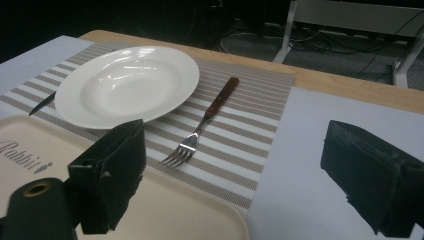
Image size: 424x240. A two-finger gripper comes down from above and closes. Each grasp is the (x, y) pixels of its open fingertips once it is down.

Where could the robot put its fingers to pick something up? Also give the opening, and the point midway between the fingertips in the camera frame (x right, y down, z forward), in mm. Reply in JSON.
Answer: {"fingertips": [[213, 94], [234, 100]], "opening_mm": 36, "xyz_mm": [19, -35, 343]}

